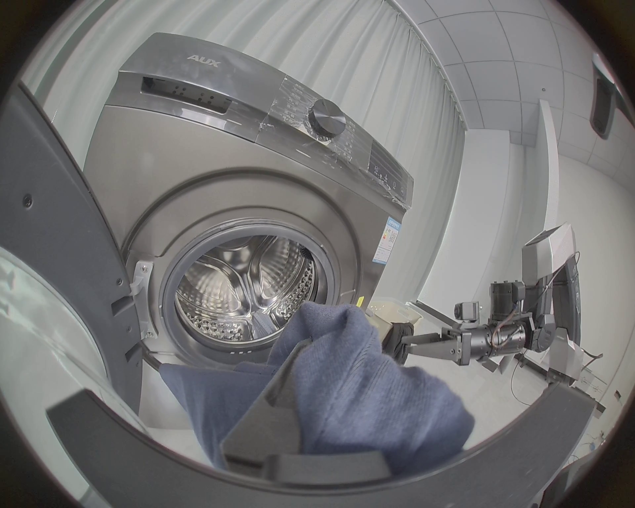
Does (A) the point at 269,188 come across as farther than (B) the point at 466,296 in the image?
No

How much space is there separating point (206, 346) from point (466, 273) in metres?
2.465

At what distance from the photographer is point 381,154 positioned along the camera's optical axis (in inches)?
11.88

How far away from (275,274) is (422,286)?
220.8 centimetres

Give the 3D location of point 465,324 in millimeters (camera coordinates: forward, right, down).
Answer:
(237, 270, 130)

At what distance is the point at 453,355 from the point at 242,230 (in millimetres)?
385

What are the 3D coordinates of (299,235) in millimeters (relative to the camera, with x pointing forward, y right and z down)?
(271, -28, -29)

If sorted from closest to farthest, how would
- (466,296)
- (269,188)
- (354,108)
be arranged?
1. (269,188)
2. (354,108)
3. (466,296)

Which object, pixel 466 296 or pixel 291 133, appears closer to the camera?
pixel 291 133

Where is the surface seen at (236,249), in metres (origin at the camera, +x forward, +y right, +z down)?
(0.504, -0.250, -0.013)

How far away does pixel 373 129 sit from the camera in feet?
2.965

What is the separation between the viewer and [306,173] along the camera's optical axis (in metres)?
0.236

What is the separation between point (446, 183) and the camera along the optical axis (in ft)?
5.367

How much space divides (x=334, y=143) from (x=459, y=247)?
2.335 metres

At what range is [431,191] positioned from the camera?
59.23 inches

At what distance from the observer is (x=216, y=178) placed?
18.4 cm

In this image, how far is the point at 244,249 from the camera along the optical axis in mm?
519

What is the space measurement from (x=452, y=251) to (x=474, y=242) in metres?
0.311

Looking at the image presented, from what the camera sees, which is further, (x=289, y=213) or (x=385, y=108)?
(x=385, y=108)

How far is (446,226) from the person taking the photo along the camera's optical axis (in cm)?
194.0

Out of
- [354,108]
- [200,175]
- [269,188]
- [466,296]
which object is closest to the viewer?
[200,175]

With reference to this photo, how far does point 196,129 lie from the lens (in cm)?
14.5

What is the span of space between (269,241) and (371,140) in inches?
16.32
